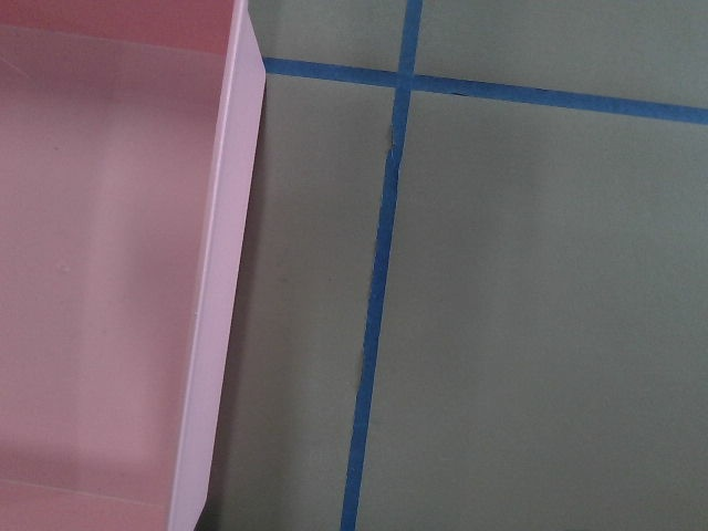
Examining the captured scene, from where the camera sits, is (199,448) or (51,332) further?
(51,332)

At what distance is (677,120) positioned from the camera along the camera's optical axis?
0.333 meters

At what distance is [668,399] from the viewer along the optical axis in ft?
1.115

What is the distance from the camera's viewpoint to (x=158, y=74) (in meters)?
0.336

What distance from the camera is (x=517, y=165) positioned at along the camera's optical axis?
0.336 metres

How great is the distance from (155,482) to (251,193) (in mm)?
207

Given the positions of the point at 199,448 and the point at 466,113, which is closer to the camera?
the point at 199,448

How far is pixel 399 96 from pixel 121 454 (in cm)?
30.4

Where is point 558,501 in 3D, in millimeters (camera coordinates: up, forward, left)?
(-160, 343, -136)

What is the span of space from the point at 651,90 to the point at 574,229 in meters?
0.103

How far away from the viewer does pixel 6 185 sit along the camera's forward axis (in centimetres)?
34.0

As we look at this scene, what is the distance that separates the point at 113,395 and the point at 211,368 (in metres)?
0.096

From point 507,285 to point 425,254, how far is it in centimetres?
5.8

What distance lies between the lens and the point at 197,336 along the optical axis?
24.3 centimetres

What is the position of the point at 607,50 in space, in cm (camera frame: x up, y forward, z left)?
(13.9, 33.2, -16.4)

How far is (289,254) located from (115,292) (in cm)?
11.9

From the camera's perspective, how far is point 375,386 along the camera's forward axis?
0.343 meters

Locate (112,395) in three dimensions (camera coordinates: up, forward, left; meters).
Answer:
(-0.089, 0.344, 0.164)

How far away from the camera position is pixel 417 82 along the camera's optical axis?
33.5 cm

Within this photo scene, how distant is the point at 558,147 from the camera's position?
0.335 meters

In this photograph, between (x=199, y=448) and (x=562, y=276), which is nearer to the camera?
(x=199, y=448)
